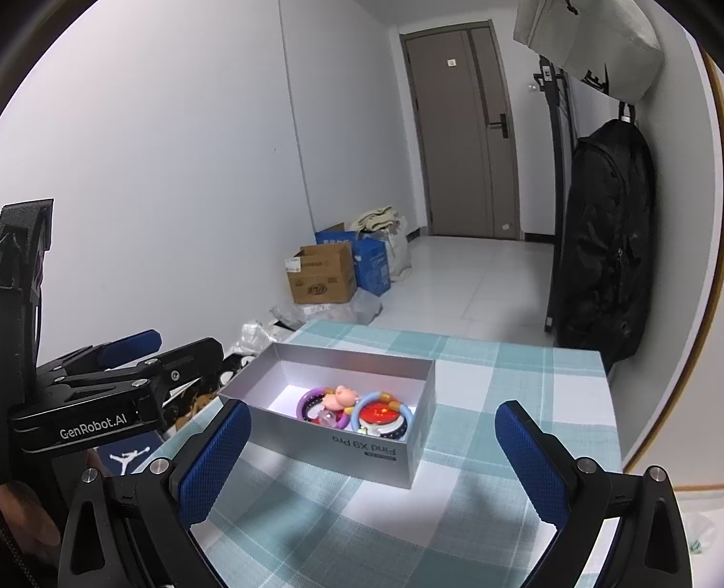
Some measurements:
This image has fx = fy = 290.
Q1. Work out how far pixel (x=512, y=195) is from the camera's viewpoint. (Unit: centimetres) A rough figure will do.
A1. around 209 centimetres

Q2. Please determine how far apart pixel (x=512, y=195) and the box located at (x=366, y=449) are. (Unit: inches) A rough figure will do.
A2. around 96 inches

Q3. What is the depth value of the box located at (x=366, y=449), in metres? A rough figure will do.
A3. around 0.18 metres

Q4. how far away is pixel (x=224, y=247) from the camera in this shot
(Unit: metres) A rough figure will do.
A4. around 1.05 metres

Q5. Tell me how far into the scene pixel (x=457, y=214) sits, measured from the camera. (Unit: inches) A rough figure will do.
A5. around 96 inches

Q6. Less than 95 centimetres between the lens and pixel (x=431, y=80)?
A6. no

